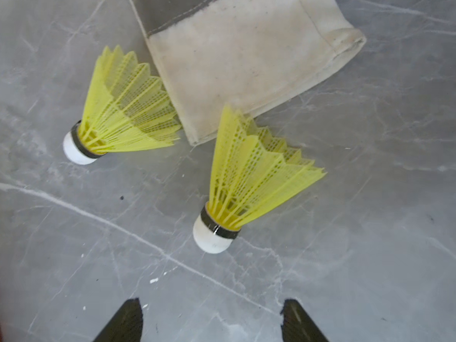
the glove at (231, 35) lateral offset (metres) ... 0.016 right
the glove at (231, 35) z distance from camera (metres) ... 0.186
